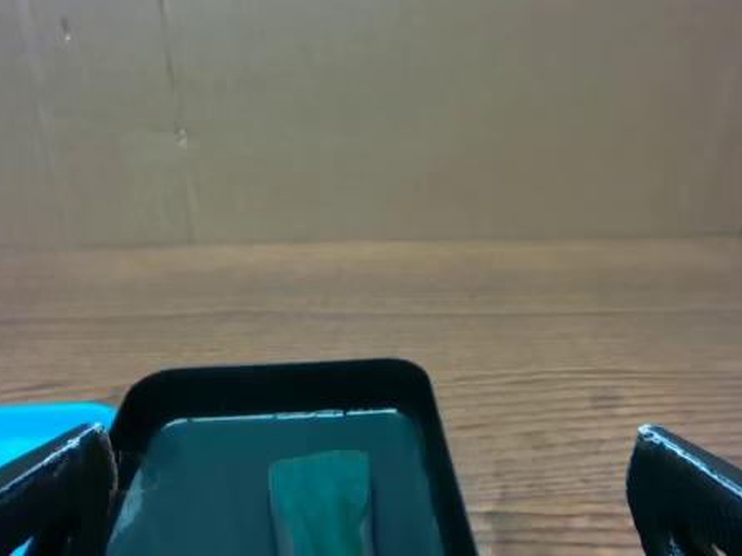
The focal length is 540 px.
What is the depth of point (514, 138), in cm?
60.2
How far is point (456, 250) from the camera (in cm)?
61.5
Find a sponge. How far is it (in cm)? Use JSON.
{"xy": [323, 498], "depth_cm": 27.0}
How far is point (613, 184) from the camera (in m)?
0.631
